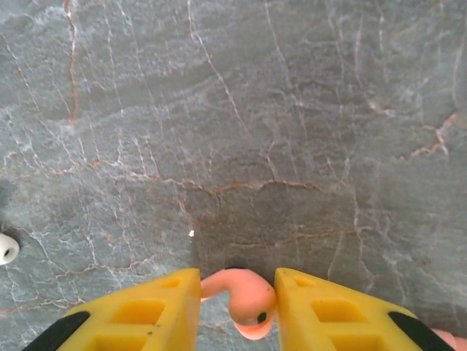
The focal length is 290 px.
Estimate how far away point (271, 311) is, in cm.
8.6
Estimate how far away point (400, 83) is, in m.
0.069
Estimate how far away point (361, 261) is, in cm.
8.5
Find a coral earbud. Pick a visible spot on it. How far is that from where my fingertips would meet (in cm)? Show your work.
Where the fingertips would meet: pixel (237, 280), depth ≈ 9.3 cm
Coral earbud: pixel (252, 301), depth ≈ 8.5 cm
Forward = object depth - fingertip depth = 8.5 - 9.3 = -0.8 cm
Right of the fingertips ≈ 0.4 cm
Down from the fingertips ≈ 0.3 cm
Total distance = √(forward² + right² + down²) = √((-0.8)² + 0.4² + 0.3²) = 0.9 cm
